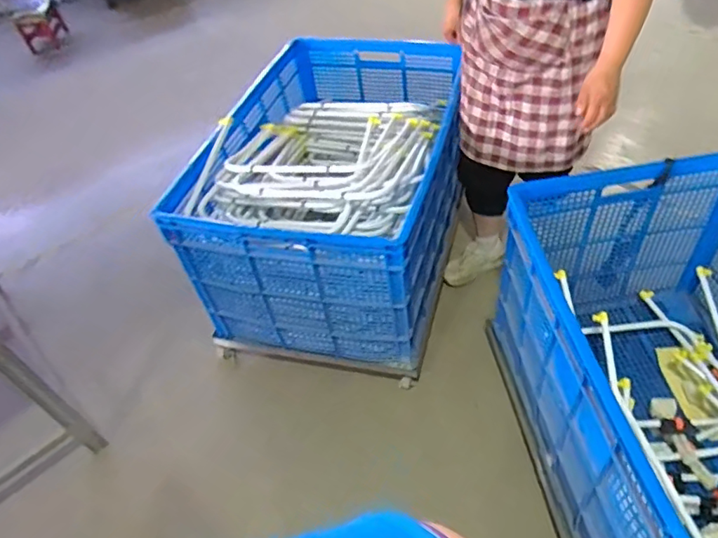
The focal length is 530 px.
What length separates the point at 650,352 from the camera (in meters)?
1.571

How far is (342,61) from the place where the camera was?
6.967 ft

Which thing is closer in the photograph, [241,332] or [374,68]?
[241,332]

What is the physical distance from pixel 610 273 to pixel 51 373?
1.819m

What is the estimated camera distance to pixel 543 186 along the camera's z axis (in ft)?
4.333

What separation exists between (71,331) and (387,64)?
1.502m

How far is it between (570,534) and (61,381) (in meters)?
1.607

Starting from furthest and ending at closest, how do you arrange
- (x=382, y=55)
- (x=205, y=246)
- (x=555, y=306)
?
(x=382, y=55), (x=205, y=246), (x=555, y=306)

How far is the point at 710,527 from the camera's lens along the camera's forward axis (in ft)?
3.821

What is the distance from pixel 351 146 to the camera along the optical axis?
1820 millimetres

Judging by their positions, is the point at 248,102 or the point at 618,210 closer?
the point at 618,210

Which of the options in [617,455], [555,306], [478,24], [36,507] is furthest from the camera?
[36,507]

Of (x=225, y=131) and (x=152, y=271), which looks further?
(x=152, y=271)

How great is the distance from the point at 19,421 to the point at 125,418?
321 mm

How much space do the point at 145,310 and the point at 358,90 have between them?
1.185 meters

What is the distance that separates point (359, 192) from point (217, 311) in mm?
667

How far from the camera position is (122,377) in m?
1.897

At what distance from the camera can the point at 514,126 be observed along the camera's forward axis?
1478 mm

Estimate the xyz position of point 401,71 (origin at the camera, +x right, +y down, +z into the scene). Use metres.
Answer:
(0.175, -0.765, 2.101)

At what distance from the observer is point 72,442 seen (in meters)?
1.705

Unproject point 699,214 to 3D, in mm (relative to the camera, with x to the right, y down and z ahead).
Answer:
(999, -161, 1486)

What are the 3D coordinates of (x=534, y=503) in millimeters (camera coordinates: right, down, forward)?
(470, 626, 1361)

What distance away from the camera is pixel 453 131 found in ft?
5.513
